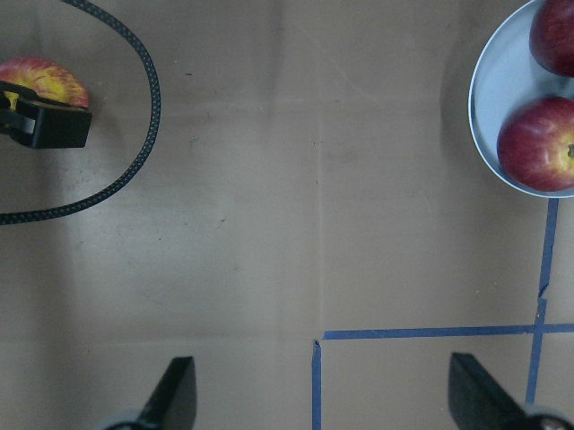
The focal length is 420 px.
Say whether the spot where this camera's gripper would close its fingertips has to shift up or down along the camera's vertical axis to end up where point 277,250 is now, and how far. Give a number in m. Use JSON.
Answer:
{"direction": "up", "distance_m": 0.023}

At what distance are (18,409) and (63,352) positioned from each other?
3.61 inches

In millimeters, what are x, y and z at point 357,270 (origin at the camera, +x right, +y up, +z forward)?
(71, -56, 425)

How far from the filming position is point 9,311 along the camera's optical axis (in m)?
0.432

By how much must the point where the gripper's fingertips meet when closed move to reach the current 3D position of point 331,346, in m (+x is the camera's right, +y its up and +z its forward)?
(0.034, -0.081, 0.284)

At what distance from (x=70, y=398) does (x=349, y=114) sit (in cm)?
42.4

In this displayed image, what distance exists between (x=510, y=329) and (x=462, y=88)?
0.256 metres

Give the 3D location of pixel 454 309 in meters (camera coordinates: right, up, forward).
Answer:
(0.174, -0.098, 0.436)

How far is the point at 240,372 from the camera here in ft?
1.478

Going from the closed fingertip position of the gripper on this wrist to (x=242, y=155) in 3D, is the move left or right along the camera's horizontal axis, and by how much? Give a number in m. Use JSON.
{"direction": "left", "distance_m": 0.056}

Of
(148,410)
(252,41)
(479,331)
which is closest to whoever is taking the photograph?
(148,410)

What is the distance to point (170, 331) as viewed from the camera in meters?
0.439

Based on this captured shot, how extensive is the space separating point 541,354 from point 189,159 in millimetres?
424

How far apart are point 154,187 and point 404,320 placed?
289 millimetres

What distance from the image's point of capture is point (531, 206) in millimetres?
411

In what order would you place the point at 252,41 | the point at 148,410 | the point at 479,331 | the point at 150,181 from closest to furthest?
the point at 148,410 → the point at 252,41 → the point at 150,181 → the point at 479,331

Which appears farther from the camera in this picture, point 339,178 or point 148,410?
point 339,178

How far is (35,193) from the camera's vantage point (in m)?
0.406

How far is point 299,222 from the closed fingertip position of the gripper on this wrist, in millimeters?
258

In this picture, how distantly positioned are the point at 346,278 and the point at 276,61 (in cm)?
22.2

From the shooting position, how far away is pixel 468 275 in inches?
16.82

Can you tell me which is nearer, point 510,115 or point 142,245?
point 510,115

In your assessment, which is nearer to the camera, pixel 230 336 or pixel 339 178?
pixel 339 178

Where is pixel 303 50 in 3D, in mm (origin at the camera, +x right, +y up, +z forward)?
(14, 151, 378)

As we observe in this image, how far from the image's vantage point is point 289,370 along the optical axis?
0.451 metres

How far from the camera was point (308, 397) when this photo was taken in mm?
458

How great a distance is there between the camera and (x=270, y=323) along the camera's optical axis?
0.438m
